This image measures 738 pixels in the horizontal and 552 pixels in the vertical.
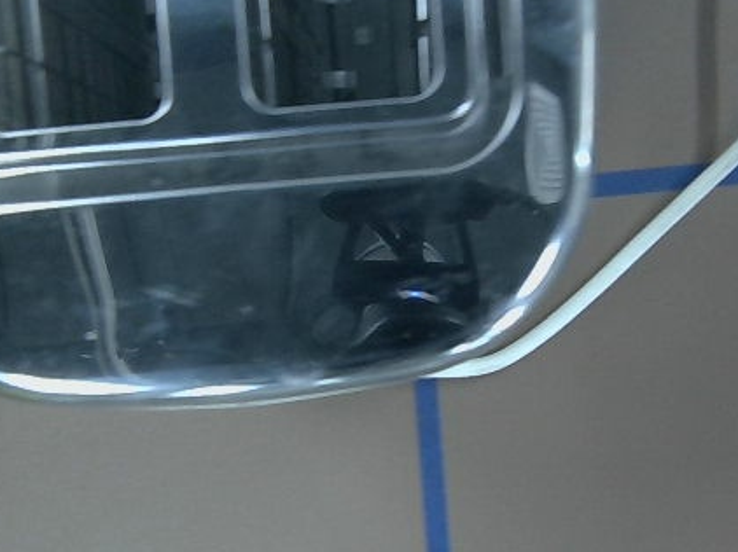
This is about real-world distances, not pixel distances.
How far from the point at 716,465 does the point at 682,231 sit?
10.1cm

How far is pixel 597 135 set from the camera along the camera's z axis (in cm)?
33.5

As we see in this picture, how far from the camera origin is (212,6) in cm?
15.9

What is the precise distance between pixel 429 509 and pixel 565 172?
22.4cm

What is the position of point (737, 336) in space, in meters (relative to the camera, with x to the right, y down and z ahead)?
(0.155, 0.025, 0.334)

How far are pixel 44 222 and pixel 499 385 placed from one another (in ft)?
0.732

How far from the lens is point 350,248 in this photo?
157 mm

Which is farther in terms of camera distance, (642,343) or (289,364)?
(642,343)

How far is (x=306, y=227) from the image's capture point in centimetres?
15.7

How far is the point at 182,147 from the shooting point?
15.9cm

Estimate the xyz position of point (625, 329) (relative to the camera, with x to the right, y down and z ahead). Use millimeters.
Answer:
(108, 22, 337)

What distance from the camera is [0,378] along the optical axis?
0.161 meters

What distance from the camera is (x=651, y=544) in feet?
1.112

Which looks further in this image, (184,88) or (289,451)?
(289,451)

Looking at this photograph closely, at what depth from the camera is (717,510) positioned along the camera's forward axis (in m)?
0.337

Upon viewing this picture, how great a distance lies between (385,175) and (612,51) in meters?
0.215

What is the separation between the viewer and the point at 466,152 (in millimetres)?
156

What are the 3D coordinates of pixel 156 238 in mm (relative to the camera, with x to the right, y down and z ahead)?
(-41, -7, 158)

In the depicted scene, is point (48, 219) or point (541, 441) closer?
point (48, 219)

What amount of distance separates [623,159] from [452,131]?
0.201 metres

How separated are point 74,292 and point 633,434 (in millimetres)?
254
